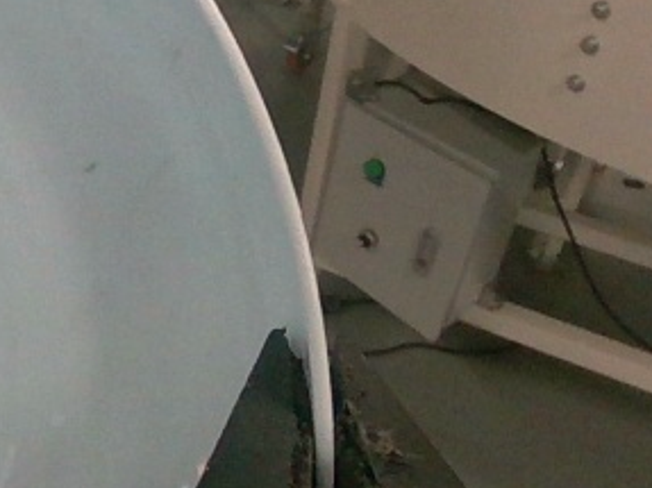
lens-to-point at (39, 323) distance - 4.6 in
the point at (450, 203) distance to camera - 51.7 in
viewer distance to the point at (205, 339) - 4.1 in
lens-to-point at (135, 114) distance - 4.2 in
depth to the point at (328, 148) - 55.9 in
